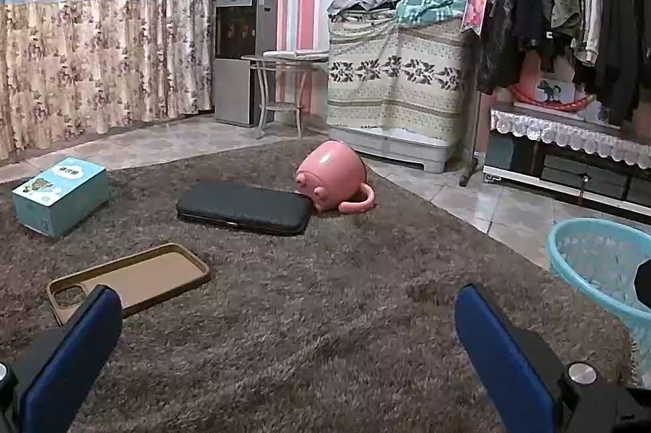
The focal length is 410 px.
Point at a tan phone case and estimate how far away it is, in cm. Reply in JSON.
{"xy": [129, 281], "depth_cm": 35.2}
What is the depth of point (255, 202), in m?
0.49
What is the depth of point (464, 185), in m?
1.99
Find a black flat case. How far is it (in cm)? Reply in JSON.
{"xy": [245, 208], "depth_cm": 47.5}
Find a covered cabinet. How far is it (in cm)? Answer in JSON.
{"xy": [396, 85], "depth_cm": 212.8}
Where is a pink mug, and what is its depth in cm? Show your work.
Position in the image: (331, 177)
Edge pixels: (309, 152), (363, 212)
Span in pixels = √((363 - 309)² + (212 - 152)²) = 81 px
Real span ≈ 9.9 cm
Distance = focal length · real span / span in pixels = 410 · 9.9 / 81 = 50.1 cm
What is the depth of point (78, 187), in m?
0.44
